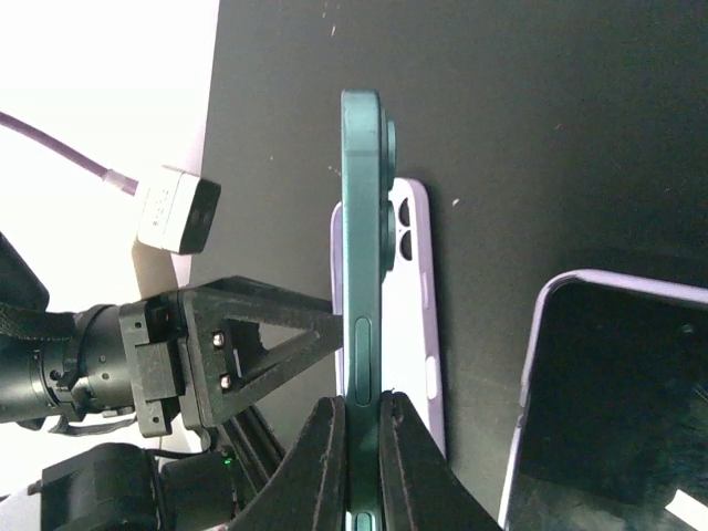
pixel 639,426 depth (m) = 0.13
farther from camera (pixel 523,58 vs pixel 183,155) = pixel 183,155
est. distance pixel 497,417 to pixel 30,314 (m) = 0.23
depth to pixel 653,383 (m) = 0.13
pixel 253,300 depth estimate (m) = 0.21
